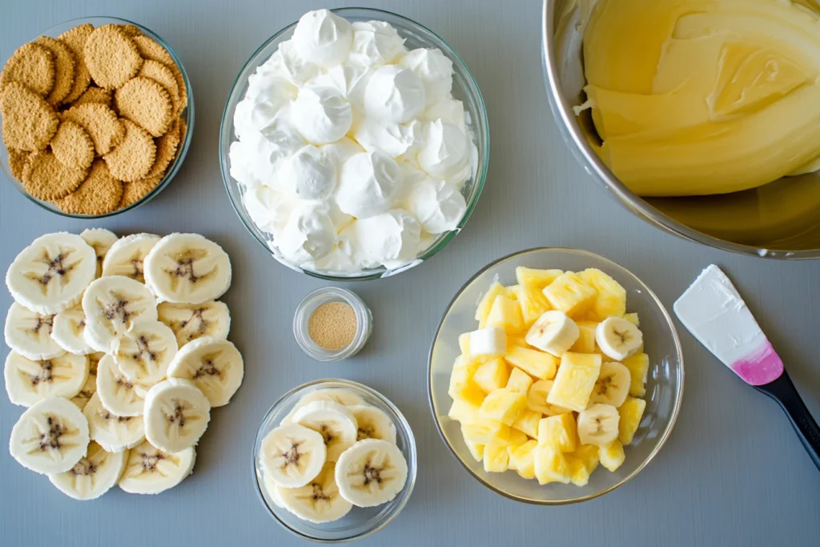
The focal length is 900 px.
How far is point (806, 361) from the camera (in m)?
0.693
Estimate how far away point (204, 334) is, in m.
0.715
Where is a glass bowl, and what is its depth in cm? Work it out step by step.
Location: (460, 94)
Opposite edges: (224, 179), (480, 96)
Size in pixels = √((480 - 224)² + (179 - 96)²) = 269 px
Physical size ≈ 20.6 cm
Depth = focal length · physical size / size in pixels = 900 · 20.6 / 269 = 68.9 cm
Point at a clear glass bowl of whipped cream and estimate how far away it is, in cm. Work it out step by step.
Location: (355, 143)
Opposite edges: (313, 274), (395, 15)
Size in pixels = √((395 - 313)² + (274 - 15)²) = 272 px
Physical size ≈ 19.4 cm
Depth = focal length · physical size / size in pixels = 900 · 19.4 / 272 = 64.2 cm
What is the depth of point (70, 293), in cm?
71.2
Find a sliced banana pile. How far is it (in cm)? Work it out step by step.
Location: (333, 457)
Opposite edges: (264, 471), (395, 444)
Size in pixels = √((395 - 264)² + (471 - 444)²) = 134 px
Physical size ≈ 10.1 cm
Depth = focal length · physical size / size in pixels = 900 · 10.1 / 134 = 67.8 cm
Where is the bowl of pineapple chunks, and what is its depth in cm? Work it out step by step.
Location: (556, 376)
Opposite edges: (502, 494), (608, 261)
Size in pixels = √((608 - 502)² + (494 - 261)²) = 256 px
Physical size ≈ 18.9 cm
Depth = focal length · physical size / size in pixels = 900 · 18.9 / 256 = 66.4 cm
